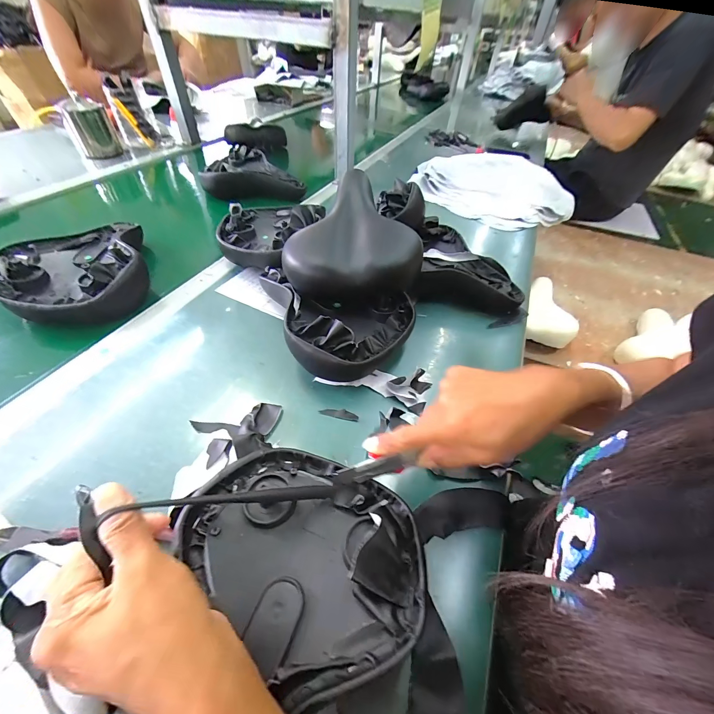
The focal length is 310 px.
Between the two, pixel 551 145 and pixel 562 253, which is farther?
pixel 551 145

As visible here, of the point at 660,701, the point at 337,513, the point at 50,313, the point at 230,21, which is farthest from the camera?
the point at 230,21

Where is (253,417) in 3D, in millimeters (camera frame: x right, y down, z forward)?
(-116, 69, 352)

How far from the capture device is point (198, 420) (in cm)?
35.4

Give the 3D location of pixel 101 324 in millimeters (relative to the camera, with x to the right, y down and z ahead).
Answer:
(-388, -49, 473)

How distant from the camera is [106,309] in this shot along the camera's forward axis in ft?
1.483

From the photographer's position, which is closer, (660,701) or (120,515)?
(660,701)

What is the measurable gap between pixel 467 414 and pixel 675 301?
1.181 meters

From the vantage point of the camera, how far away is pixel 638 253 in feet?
3.831

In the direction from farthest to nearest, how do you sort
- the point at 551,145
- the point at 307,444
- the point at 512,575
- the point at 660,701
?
the point at 551,145 → the point at 307,444 → the point at 512,575 → the point at 660,701

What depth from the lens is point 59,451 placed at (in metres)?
0.327

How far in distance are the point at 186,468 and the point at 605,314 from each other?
1.069 metres

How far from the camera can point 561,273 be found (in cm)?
101.6

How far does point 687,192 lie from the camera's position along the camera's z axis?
1905 mm

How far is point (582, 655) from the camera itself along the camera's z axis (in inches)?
5.02

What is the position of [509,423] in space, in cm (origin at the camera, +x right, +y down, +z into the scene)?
(10.7, 4.6, 21.8)

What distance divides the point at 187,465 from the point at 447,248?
0.503m

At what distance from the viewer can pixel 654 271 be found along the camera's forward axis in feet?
3.469

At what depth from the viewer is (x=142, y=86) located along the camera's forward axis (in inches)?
45.84

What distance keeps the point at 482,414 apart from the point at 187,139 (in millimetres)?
1257

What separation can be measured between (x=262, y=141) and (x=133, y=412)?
101.3 centimetres

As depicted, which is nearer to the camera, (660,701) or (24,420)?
(660,701)

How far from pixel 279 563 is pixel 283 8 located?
1.060 meters
